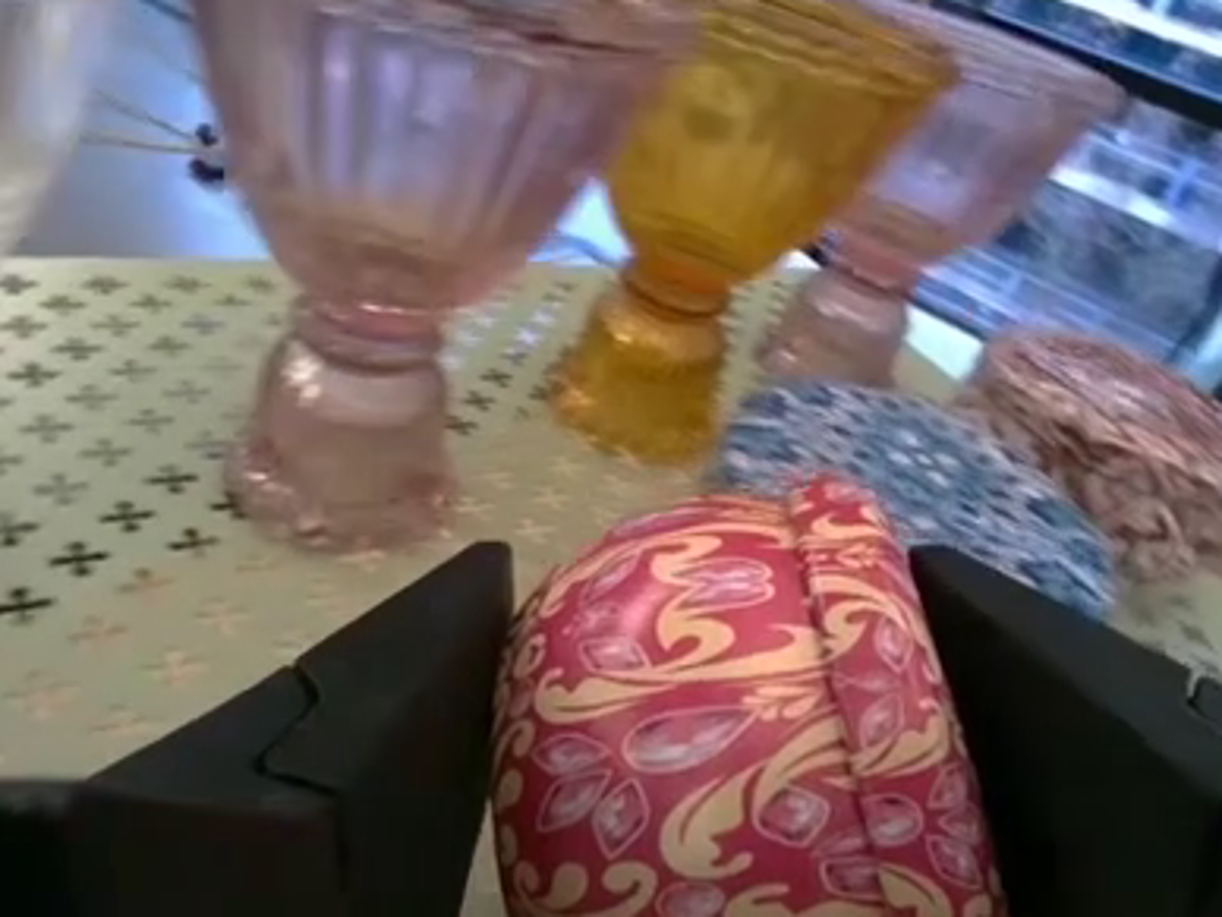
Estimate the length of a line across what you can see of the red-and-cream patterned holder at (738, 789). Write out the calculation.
True size ≈ 3.8 cm
Edge pixels: (493, 788), (953, 715)
Size in pixels = √((953 - 493)² + (788 - 715)²) = 466 px
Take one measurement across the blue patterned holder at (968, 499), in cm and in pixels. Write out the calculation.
True size ≈ 5.9 cm
Edge pixels: (734, 417), (1102, 539)
Size in pixels = √((1102 - 734)² + (539 - 417)²) = 388 px
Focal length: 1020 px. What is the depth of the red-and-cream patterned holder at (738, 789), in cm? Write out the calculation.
Distance = focal length × true size / size in pixels = 1020 × 3.8 / 466 = 8.3 cm
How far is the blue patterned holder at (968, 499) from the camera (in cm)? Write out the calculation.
Distance = focal length × true size / size in pixels = 1020 × 5.9 / 388 = 15.5 cm
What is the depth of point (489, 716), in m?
0.09
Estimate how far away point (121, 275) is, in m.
0.21
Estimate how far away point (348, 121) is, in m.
0.13
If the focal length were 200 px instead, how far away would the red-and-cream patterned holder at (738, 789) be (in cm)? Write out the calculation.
Distance = focal length × true size / size in pixels = 200 × 3.8 / 466 = 1.6 cm
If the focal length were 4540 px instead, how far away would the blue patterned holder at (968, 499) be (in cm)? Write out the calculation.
Distance = focal length × true size / size in pixels = 4540 × 5.9 / 388 = 69.0 cm
